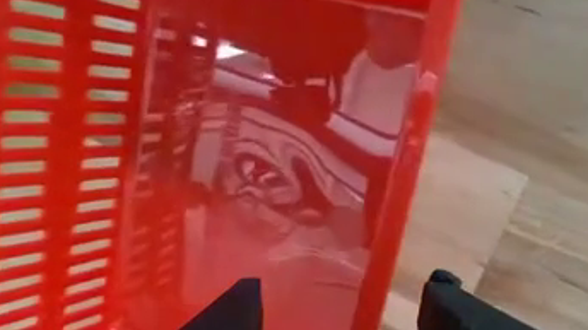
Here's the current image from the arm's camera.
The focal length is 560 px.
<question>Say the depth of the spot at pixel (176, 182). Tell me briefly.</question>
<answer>The depth is 17.3 cm.</answer>
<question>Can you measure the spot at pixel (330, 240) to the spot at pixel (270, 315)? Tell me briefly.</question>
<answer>3.2 cm</answer>
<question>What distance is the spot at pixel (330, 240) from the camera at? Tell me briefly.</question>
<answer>The spot at pixel (330, 240) sits about 15.6 cm away.</answer>
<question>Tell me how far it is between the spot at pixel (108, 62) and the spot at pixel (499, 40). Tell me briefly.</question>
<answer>Approximately 10.7 cm.</answer>
